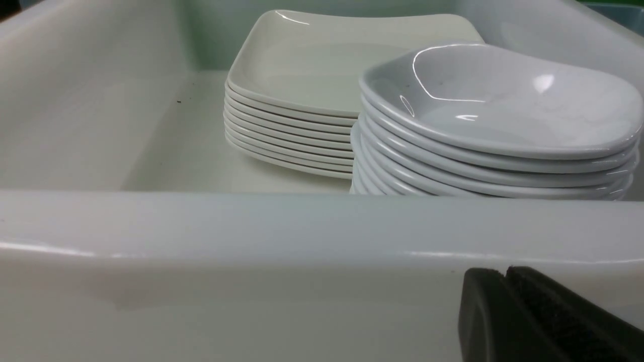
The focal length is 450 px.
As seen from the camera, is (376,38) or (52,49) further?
(376,38)

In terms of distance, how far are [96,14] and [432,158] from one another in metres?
0.302

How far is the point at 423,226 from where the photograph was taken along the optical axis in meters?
0.131

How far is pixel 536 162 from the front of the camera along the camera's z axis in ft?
0.562

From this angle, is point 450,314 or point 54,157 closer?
point 450,314

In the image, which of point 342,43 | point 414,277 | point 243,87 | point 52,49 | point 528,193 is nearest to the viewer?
point 414,277

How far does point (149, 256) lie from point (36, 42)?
0.234 metres

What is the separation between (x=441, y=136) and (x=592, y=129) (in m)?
0.087

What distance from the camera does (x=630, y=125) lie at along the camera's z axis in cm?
19.2

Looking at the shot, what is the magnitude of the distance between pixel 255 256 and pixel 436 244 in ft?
0.164

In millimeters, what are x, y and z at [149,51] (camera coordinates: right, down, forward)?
(-174, -134, 453)

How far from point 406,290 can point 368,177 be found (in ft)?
0.342

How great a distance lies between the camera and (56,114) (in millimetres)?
308

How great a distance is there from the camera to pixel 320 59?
0.483 metres

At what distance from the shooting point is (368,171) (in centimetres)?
22.2

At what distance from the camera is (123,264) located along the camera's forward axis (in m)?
0.123

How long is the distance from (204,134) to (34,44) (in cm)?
18.9

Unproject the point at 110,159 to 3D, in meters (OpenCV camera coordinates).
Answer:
(-0.178, -0.022, 0.379)

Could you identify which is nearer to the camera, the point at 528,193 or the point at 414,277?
the point at 414,277

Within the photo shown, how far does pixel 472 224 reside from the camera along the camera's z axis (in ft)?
0.433

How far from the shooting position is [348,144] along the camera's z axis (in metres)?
0.351

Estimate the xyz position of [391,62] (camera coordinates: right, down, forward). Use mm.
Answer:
(38, -70, 257)

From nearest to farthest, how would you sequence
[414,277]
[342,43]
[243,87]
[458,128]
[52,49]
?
[414,277] < [458,128] < [52,49] < [243,87] < [342,43]
